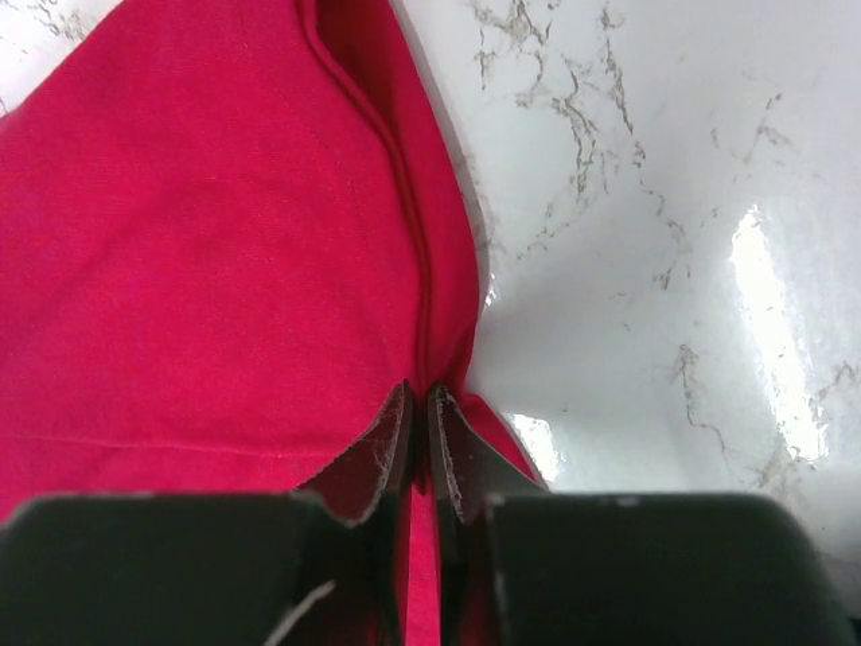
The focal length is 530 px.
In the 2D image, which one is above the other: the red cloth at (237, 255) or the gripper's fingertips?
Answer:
the red cloth at (237, 255)
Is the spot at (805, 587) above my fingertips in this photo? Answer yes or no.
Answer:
no
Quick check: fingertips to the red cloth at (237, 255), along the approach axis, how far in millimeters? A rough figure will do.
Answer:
50 millimetres
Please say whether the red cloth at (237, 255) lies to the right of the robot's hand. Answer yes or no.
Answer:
no
